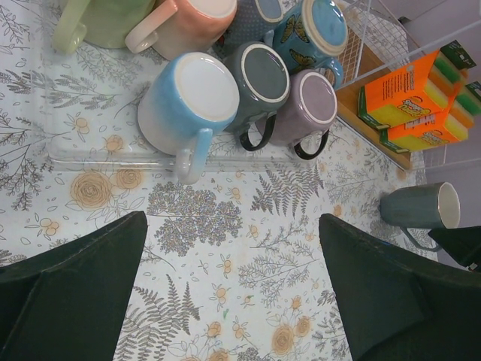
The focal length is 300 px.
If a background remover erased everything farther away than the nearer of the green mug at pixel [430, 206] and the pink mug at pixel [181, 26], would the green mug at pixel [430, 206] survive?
No
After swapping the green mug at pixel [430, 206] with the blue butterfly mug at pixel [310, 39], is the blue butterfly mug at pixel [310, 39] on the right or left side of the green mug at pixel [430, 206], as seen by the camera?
Right
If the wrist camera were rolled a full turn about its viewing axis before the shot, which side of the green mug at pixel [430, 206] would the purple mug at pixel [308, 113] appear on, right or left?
Left
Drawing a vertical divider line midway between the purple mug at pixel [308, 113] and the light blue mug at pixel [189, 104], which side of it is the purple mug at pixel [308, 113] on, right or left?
Right
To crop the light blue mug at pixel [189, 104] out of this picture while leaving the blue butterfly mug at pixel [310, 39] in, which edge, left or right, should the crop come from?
Left
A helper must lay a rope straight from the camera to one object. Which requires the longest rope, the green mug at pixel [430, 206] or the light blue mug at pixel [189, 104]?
The green mug
